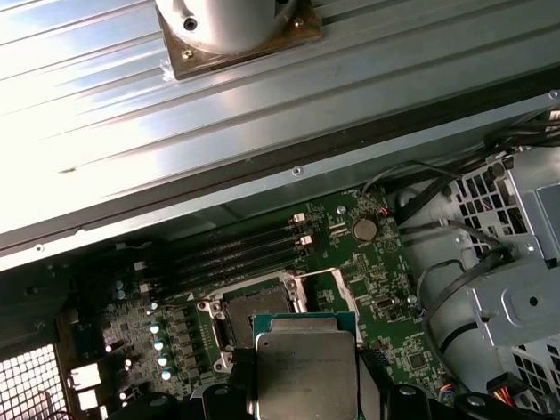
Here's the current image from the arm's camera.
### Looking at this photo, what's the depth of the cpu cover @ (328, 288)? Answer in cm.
31.6 cm

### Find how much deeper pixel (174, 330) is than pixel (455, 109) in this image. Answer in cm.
13.6 cm

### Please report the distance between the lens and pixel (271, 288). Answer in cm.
31.5 cm

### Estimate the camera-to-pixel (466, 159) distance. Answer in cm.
30.3 cm

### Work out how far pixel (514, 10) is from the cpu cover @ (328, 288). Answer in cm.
32.3 cm

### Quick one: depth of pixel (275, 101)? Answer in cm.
34.3 cm

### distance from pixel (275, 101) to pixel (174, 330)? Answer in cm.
23.4 cm

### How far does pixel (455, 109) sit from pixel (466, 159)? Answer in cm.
14.3 cm

